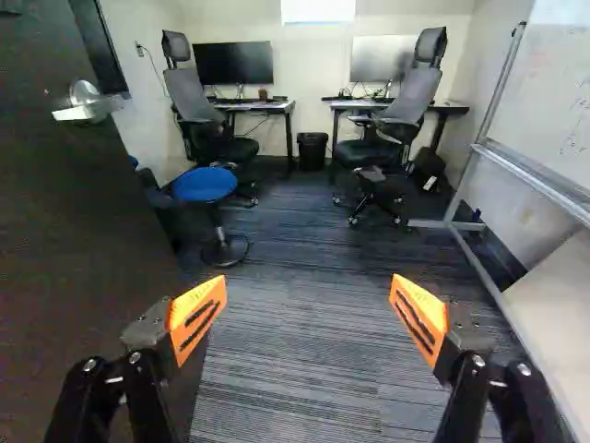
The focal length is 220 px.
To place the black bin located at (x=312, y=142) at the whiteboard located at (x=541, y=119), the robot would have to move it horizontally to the right in the image.
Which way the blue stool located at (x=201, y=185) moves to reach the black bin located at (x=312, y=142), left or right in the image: right.
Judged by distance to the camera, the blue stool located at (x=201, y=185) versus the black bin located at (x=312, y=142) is closer.
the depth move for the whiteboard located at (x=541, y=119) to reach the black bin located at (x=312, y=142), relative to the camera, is farther
